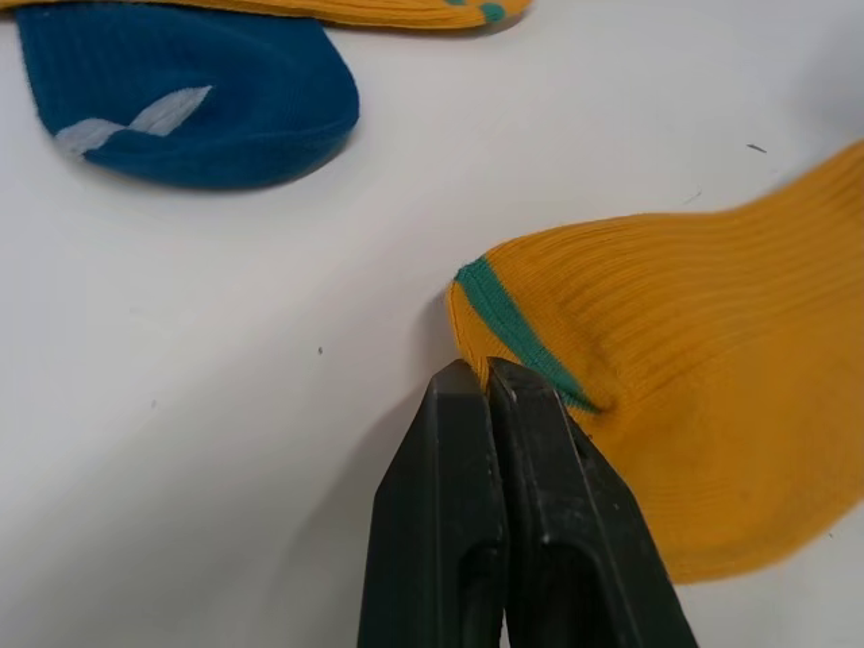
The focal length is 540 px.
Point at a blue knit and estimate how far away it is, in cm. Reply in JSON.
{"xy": [172, 95], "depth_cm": 13.2}
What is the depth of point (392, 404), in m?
0.112
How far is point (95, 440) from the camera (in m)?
0.098
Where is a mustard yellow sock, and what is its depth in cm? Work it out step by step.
Position in the image: (697, 338)
Opposite edges: (652, 215), (750, 568)
Span in the image = sqrt((750 - 652)^2 + (568 - 215)^2) = 366 px
True span ≈ 8.1 cm
Depth = focal length * true span / span in the image = 540 * 8.1 / 366 = 12.0 cm
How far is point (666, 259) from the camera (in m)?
0.126
